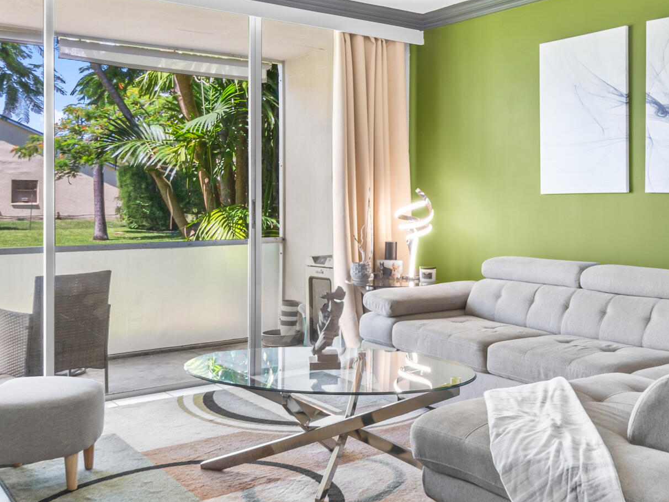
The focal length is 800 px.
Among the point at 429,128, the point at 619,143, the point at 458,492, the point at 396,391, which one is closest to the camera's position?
the point at 458,492

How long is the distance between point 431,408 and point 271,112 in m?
3.01

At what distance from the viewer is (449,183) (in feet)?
19.4

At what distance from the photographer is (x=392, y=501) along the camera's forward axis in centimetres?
317

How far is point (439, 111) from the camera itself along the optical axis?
5.95 meters

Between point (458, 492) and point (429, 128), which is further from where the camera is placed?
point (429, 128)

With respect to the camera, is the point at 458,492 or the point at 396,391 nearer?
the point at 458,492

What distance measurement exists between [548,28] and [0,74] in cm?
330

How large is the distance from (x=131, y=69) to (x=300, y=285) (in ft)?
5.97

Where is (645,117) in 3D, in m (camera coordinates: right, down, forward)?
(1.82, -0.77, 4.44)

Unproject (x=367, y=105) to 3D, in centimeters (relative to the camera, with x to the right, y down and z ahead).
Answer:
(26, -108, 582)

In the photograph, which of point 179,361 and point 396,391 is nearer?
point 396,391

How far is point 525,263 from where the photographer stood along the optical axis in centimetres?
489

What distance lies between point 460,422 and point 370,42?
13.0ft

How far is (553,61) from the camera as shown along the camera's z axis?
496cm

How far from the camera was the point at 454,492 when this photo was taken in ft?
8.16

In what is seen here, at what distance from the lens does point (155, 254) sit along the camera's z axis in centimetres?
518

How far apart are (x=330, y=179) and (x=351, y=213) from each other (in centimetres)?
29

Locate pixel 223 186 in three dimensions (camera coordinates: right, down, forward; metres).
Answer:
(-0.71, -0.43, 5.33)

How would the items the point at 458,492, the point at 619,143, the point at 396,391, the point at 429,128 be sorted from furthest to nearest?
the point at 429,128, the point at 619,143, the point at 396,391, the point at 458,492

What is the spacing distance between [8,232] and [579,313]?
10.5ft

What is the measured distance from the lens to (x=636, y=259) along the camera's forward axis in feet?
14.9

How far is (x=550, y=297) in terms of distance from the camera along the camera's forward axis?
455 centimetres
